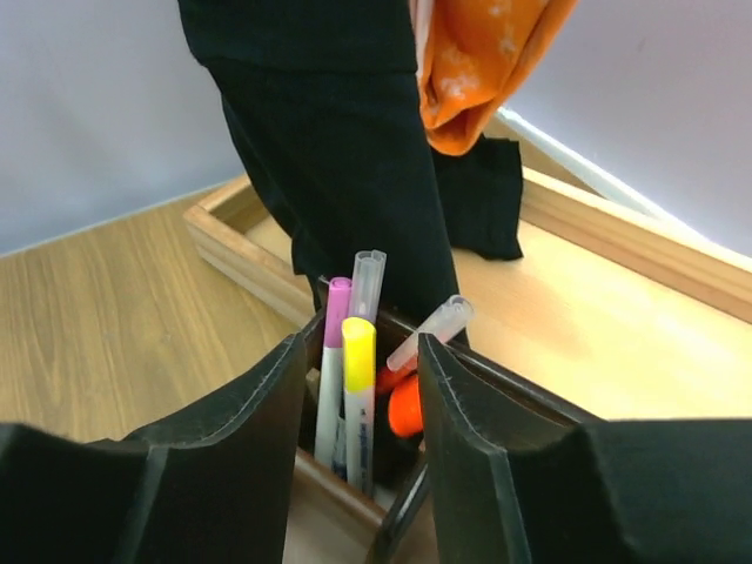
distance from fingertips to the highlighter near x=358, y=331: 3 centimetres
